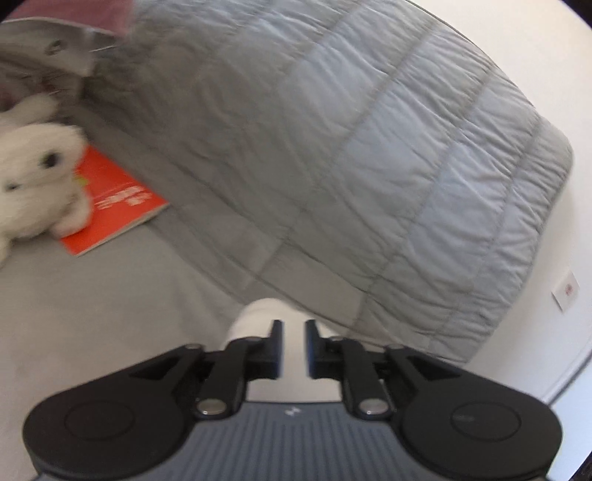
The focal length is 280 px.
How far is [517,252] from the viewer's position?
1.108 feet

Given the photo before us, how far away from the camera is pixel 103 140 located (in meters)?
0.364

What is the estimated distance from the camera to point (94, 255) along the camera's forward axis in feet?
0.778

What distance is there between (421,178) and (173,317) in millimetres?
354

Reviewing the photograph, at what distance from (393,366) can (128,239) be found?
0.309m

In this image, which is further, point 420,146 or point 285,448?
point 420,146

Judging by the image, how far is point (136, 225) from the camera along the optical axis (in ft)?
0.999

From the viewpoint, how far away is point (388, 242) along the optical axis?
0.353 metres

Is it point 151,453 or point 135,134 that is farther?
point 135,134

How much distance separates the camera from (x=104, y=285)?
8.75 inches

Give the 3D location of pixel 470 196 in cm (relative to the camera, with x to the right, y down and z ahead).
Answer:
(26.1, -9.4, 33.6)

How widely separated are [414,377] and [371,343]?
0.949 ft

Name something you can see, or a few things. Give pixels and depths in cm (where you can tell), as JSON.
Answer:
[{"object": "fluffy white toy", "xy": [33, 178]}, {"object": "red book", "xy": [111, 211], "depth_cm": 28.3}]

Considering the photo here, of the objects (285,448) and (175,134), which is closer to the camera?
(285,448)

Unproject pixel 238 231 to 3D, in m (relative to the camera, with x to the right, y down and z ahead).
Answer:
(-0.071, -0.039, 0.363)

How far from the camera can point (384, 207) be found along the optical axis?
0.347m

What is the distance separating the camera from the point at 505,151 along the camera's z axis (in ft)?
1.091

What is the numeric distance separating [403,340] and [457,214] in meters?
0.194
